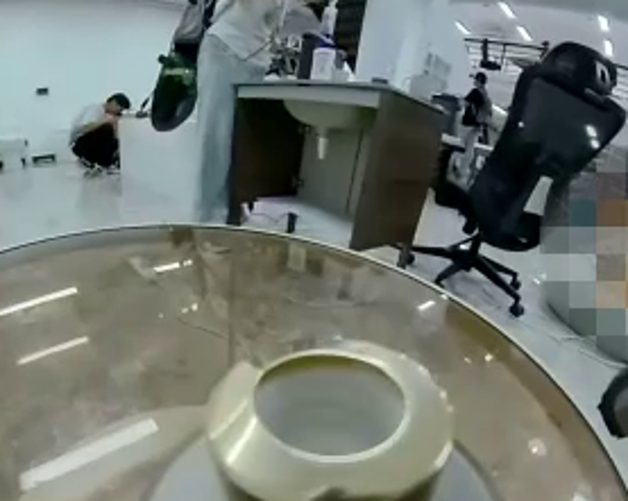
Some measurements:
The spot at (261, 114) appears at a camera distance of 1.7 m.
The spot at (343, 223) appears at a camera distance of 1.6 m.
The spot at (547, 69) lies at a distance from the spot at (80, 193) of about 3.1 m.
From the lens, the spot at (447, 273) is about 1.5 m away.
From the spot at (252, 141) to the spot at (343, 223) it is 0.6 m.
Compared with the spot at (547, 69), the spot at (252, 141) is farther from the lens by 0.6 m.
